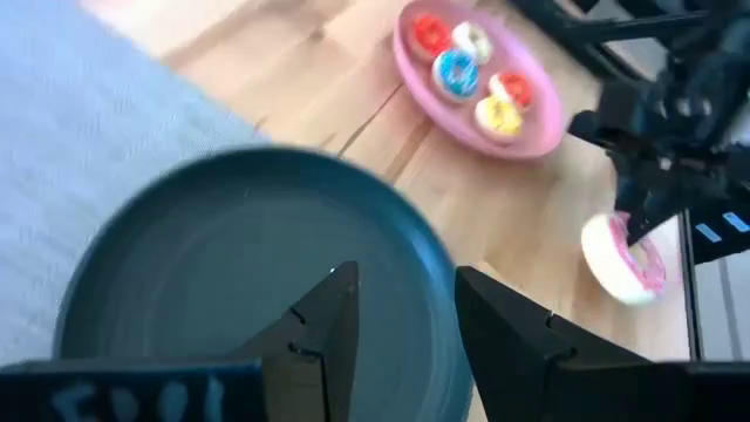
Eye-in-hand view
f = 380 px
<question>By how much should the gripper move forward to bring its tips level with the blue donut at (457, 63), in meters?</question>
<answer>0.286 m</answer>
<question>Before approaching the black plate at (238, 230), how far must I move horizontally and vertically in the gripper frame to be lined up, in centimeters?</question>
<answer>left: 8.7 cm, down: 2.4 cm</answer>
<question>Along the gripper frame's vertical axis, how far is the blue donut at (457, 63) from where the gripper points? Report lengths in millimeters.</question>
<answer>up: 67 mm</answer>
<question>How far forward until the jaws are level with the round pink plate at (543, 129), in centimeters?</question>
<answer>29.5 cm</answer>
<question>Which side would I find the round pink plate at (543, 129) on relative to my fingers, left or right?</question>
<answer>right</answer>
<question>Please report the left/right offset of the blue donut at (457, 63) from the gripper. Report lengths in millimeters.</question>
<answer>right: 63 mm</answer>
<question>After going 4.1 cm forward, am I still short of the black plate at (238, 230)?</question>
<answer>yes</answer>
